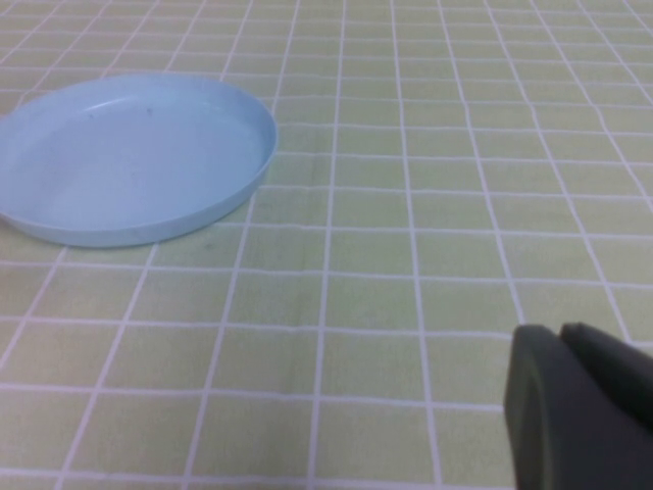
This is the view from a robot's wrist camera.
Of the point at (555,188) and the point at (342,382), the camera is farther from the point at (555,188).
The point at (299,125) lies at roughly 0.428m from the camera.
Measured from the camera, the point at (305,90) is 0.464m away.
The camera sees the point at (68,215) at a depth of 0.357m.
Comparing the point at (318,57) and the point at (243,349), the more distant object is the point at (318,57).
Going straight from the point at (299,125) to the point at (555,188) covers 0.173m.
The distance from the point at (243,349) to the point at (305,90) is 0.245m.
